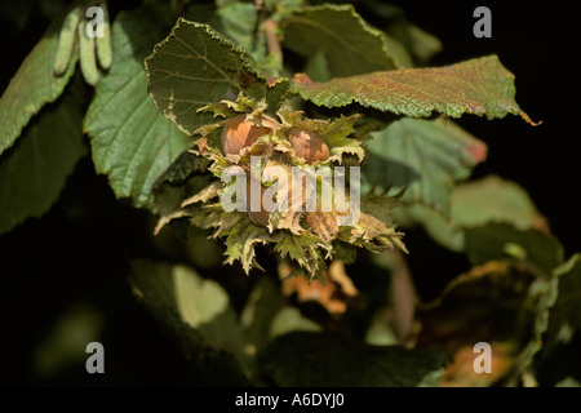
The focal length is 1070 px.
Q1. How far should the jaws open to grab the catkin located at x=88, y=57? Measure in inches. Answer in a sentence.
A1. For the catkin located at x=88, y=57, the width is 0.2 inches.

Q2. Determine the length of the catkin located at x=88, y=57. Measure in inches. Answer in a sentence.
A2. At its longest, the catkin located at x=88, y=57 measures roughly 0.8 inches.

